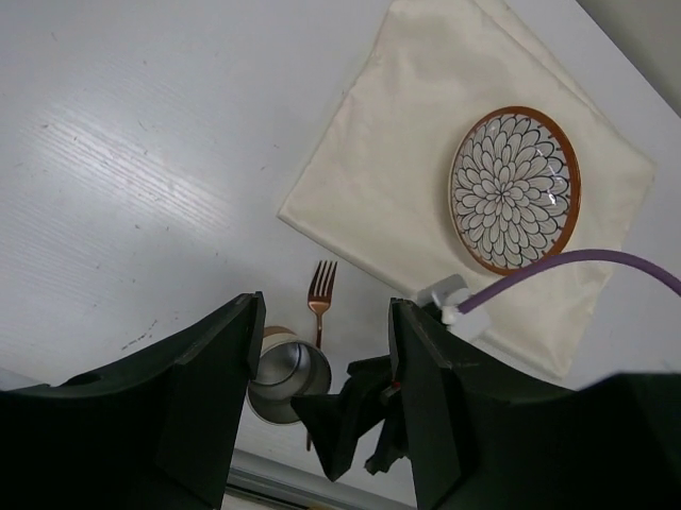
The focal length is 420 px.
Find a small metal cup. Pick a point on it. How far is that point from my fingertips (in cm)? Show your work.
Where the fingertips would meet: at (323, 305), depth ≈ 14.9 cm
Small metal cup: at (294, 367), depth ≈ 42.4 cm
Ahead = object depth - fingertip depth = 42.4 - 14.9 = 27.5 cm
Right of the fingertips ≈ -4.1 cm
Down from the fingertips ≈ 9.3 cm
Total distance = √(ahead² + right² + down²) = √(27.5² + (-4.1)² + 9.3²) = 29.3 cm
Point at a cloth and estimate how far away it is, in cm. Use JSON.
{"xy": [450, 63], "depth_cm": 48.4}
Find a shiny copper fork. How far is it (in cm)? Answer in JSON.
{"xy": [320, 291], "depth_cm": 45.3}
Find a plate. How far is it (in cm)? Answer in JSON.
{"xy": [514, 177], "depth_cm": 53.1}
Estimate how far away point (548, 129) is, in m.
0.52
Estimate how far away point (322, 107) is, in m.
0.44
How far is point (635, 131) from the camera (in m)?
0.61
